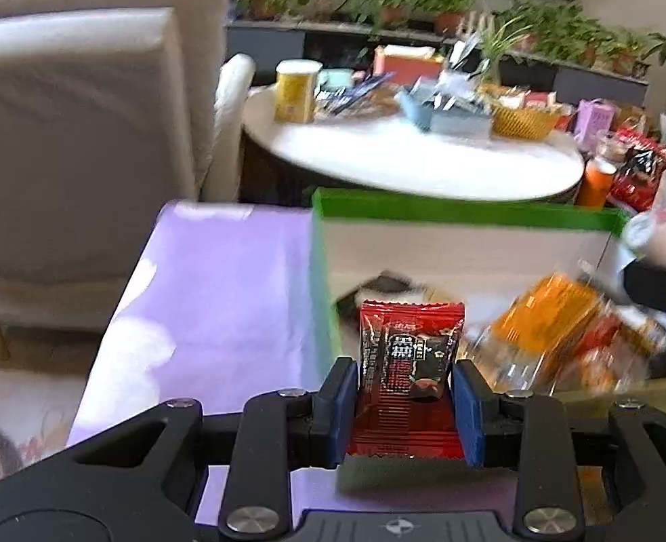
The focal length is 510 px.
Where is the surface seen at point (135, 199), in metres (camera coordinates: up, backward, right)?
(0.096, -0.659, -0.274)

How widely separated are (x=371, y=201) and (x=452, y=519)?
13.07 inches

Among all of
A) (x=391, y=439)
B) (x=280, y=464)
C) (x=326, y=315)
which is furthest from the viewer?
(x=326, y=315)

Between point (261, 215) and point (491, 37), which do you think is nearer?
point (261, 215)

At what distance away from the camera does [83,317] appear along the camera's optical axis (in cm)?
85.0

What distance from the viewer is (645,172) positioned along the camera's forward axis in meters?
0.97

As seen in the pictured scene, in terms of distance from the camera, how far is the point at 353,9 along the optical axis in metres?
2.32

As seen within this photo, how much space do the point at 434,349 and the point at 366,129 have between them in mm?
913

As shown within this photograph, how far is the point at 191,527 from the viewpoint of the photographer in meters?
0.06

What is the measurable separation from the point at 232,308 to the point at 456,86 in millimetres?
903

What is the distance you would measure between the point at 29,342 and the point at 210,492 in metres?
0.94

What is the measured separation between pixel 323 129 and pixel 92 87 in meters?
0.57

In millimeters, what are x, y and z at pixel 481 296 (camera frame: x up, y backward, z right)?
(-21, -398, 119)

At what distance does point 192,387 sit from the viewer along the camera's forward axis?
294mm

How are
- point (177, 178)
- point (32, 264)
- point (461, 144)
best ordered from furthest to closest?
point (461, 144) > point (32, 264) > point (177, 178)

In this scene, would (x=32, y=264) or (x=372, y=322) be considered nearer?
(x=372, y=322)

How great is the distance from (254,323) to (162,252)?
11.8 cm

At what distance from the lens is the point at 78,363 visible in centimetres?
94.6

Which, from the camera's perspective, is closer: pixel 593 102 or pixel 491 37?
pixel 491 37

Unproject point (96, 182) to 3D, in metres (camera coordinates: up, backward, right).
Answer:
(0.112, -0.617, -0.317)

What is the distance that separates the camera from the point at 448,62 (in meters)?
1.30

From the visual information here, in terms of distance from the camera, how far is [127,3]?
0.50 meters

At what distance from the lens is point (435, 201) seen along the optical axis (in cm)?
38.7
